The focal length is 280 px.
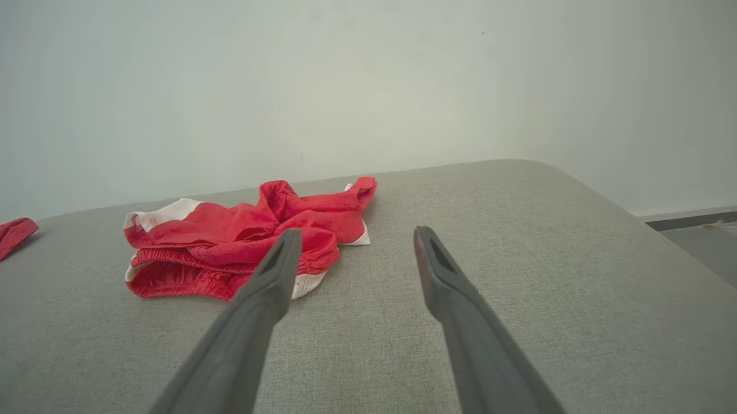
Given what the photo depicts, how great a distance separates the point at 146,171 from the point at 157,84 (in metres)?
0.212

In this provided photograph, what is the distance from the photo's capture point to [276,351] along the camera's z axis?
0.224 meters

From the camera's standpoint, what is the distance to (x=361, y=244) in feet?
1.034

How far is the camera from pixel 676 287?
234 millimetres

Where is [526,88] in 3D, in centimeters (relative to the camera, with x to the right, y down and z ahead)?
(33.0, -29.5, 57.8)

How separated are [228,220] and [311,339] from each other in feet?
0.554

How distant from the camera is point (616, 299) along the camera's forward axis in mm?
230

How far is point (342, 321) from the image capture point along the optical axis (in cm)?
24.0

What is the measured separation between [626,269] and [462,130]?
1.478ft

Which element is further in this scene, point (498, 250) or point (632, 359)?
point (498, 250)

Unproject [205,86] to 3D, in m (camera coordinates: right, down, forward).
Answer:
(-0.339, -0.295, 0.569)

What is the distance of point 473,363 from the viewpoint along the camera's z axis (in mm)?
62

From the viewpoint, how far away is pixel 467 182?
1.415 ft

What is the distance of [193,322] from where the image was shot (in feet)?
0.822

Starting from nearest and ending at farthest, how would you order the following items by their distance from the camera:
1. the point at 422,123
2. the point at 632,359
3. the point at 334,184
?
the point at 632,359, the point at 334,184, the point at 422,123

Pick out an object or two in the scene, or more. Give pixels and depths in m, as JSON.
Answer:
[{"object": "garment", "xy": [247, 238], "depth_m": 0.275}]

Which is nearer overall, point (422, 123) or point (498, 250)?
point (498, 250)

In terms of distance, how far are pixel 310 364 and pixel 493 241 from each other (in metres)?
0.222
